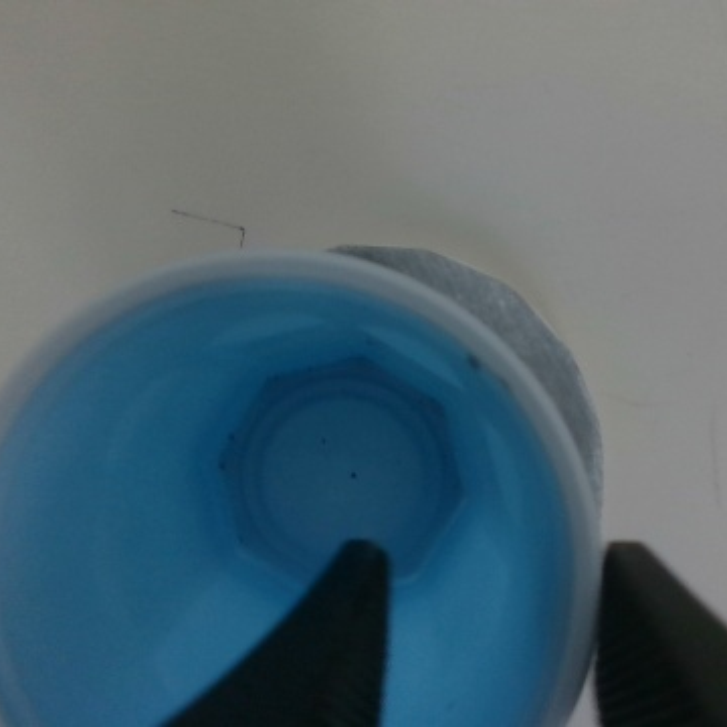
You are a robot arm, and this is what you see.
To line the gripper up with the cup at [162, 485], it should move 2 in left and 0 in up.
